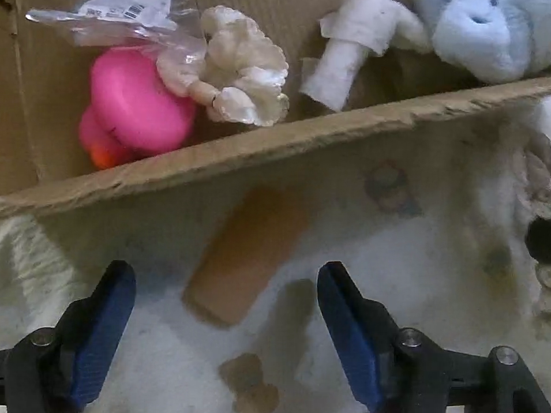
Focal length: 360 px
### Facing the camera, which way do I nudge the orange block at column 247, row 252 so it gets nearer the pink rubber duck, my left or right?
right

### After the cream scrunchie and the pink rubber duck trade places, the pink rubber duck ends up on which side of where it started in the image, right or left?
right

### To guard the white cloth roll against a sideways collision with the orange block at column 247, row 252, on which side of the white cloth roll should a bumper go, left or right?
left

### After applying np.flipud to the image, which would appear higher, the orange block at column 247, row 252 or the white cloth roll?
the orange block

